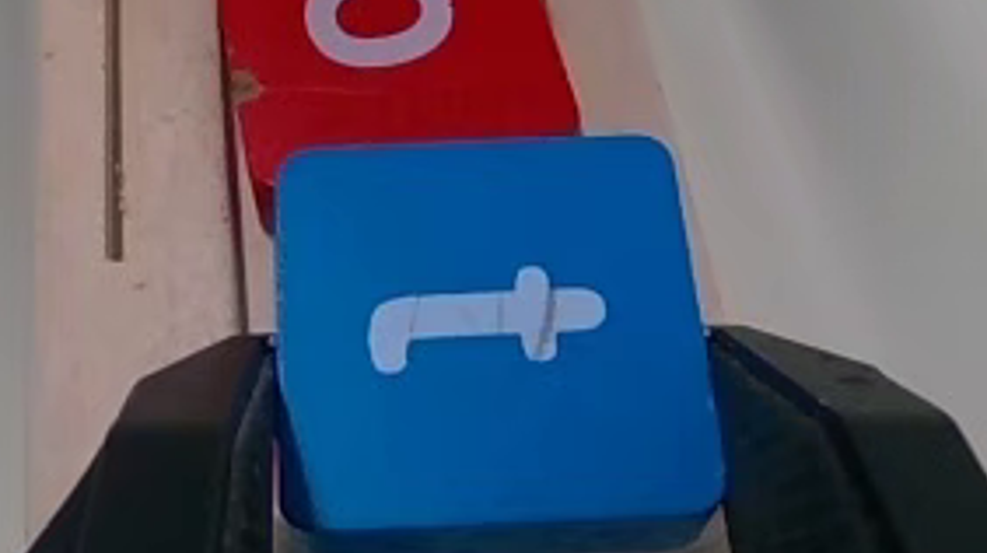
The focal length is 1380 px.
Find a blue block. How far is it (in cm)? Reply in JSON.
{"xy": [516, 414], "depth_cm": 9.5}
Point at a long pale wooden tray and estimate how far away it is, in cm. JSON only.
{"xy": [148, 239], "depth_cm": 12.9}
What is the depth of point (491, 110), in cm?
12.5
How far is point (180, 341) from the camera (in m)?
0.122
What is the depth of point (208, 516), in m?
0.072
